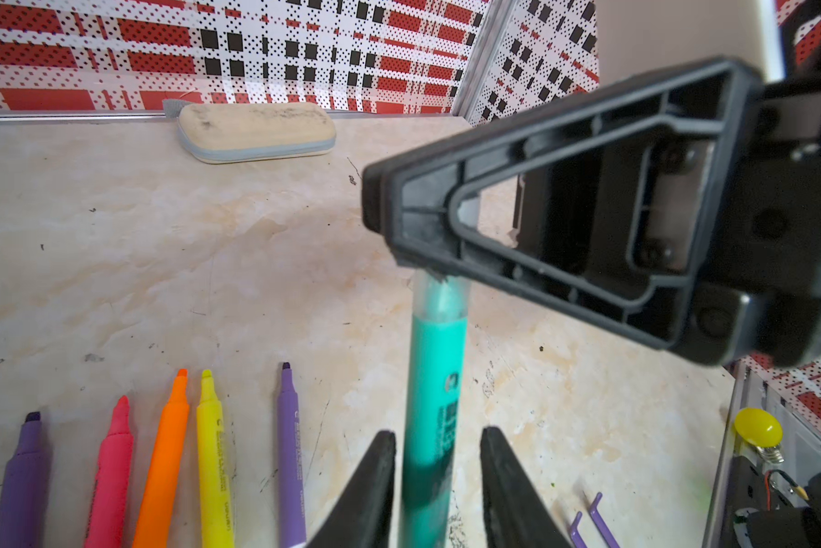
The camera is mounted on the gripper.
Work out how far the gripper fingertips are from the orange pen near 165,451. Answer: I estimate 21.2cm.
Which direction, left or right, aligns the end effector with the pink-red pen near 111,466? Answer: Left, judging by the image.
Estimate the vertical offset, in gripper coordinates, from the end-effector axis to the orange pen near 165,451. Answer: For the arm to point straight at the orange pen near 165,451, its up/down shift in the tool frame is 9.9cm down.
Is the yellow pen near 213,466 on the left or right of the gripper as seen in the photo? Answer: left
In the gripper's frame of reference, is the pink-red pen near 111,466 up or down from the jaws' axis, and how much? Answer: For the arm to point straight at the pink-red pen near 111,466, its up/down shift in gripper coordinates is 9.4cm down.
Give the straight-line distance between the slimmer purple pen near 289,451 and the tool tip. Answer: The gap is 18.1cm.
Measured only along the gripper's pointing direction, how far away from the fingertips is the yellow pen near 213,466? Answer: Still 6.5cm.
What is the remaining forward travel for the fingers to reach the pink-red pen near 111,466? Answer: 5.4cm in the pointing direction.
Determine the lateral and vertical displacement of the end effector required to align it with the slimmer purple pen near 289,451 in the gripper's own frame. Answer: Move the gripper 10.6cm to the left and 12.2cm down.
